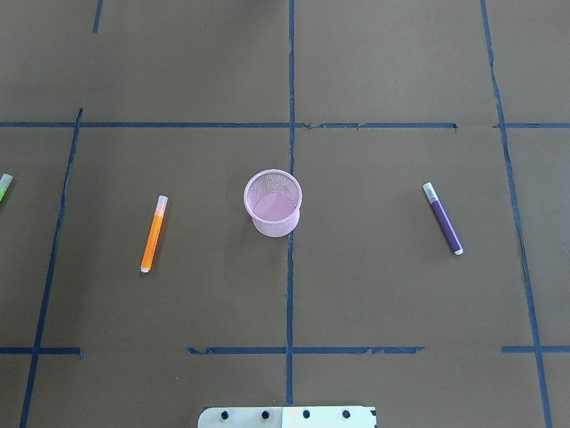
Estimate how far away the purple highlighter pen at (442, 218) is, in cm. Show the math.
Actual size ≈ 13.6 cm
Edge pixels: (425, 183), (459, 254)
Size in the image = sqrt((459 - 425)^2 + (254 - 183)^2) = 79 px
Focal length ≈ 480 px
Depth = focal length * actual size / size in the image = 480 * 13.6 / 79 = 82.6 cm
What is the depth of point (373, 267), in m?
0.804
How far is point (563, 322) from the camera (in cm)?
77.7
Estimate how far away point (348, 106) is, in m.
0.911
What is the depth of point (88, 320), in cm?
76.8
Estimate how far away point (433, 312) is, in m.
0.782
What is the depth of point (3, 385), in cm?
73.4
